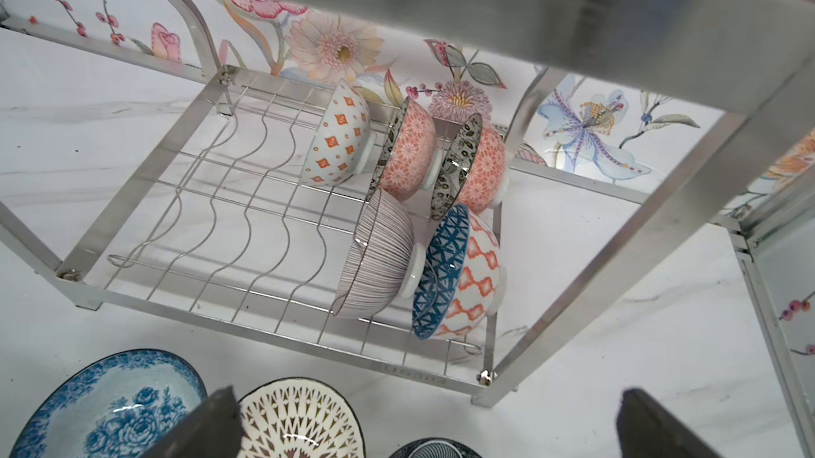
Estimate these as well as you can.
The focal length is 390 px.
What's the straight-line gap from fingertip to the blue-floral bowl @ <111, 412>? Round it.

0.35 m

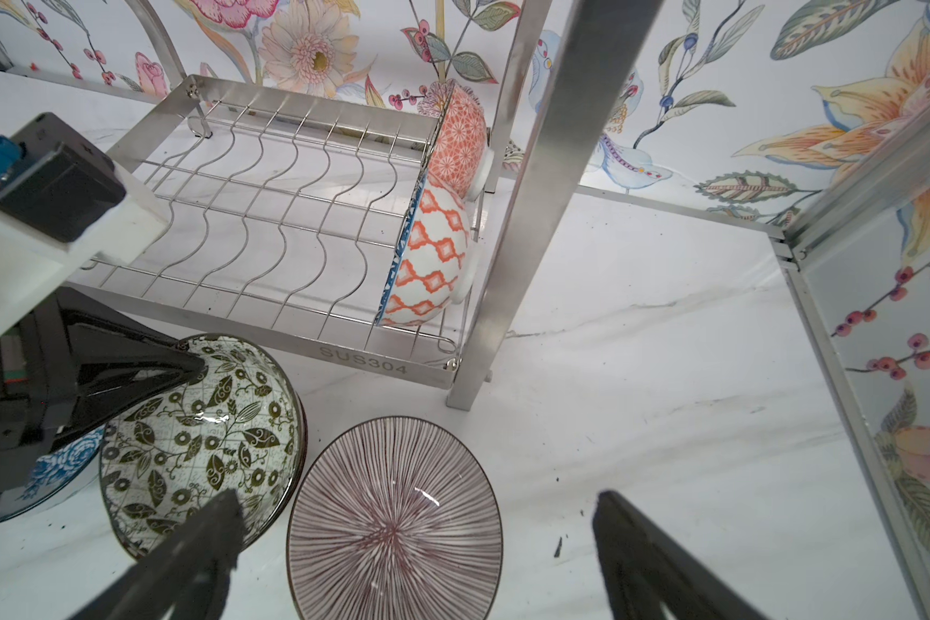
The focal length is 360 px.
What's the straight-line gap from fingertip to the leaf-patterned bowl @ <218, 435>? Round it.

0.21 m

